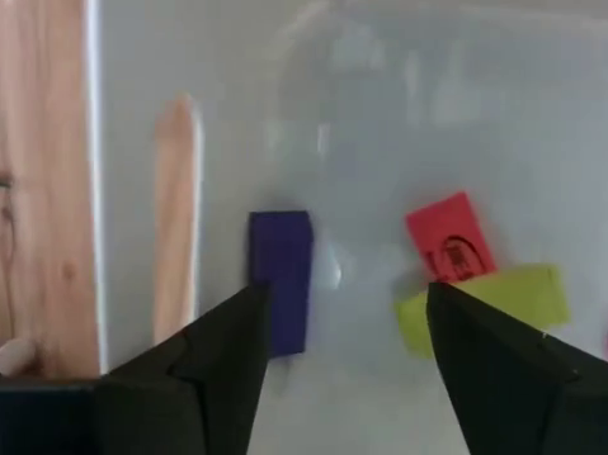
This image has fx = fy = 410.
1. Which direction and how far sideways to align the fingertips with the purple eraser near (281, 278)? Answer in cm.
2.3 centimetres left
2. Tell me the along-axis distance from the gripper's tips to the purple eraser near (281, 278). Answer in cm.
approximately 2.8 centimetres
